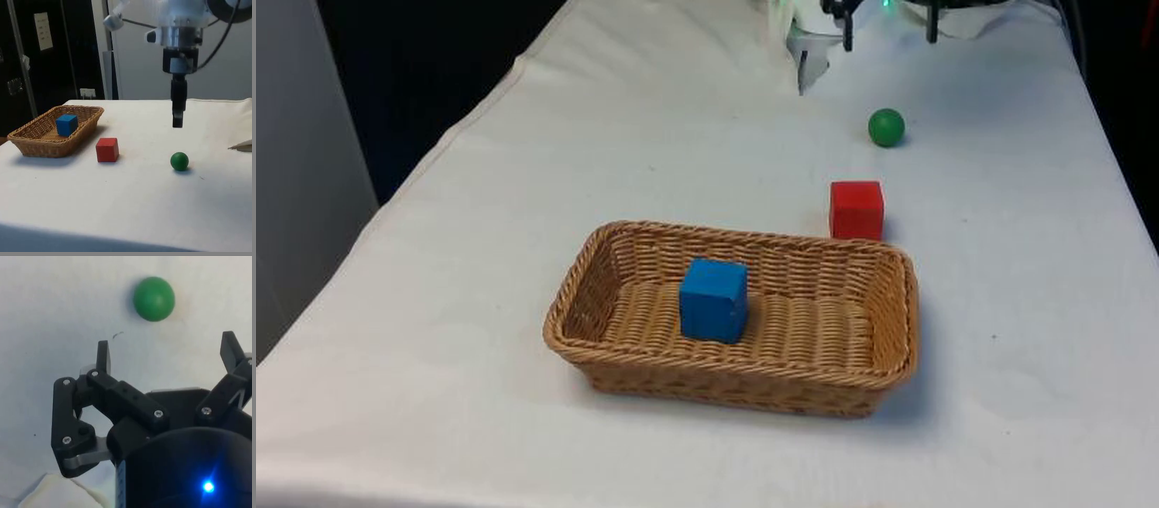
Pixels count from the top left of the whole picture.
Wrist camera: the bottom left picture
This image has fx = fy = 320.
Please check if the green ball at (154,298)'s width goes beyond 0.064 meters.
Answer: no
